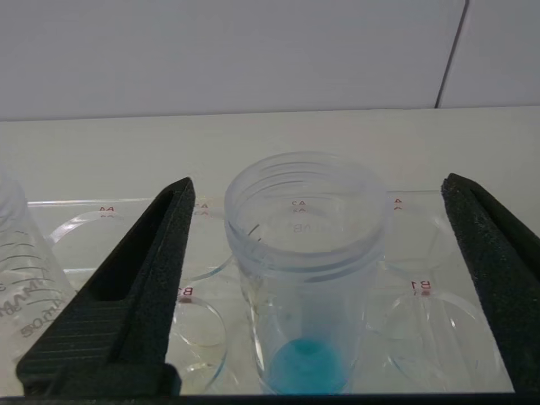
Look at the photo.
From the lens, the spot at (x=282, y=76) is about 32.9 cm away.
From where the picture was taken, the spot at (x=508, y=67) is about 31.0 cm away.
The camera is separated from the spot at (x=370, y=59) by 31.4 cm.
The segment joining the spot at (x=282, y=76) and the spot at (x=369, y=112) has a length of 8.9 cm.
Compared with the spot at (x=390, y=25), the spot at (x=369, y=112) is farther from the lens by 4.7 cm.
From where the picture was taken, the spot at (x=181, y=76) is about 33.4 cm away.
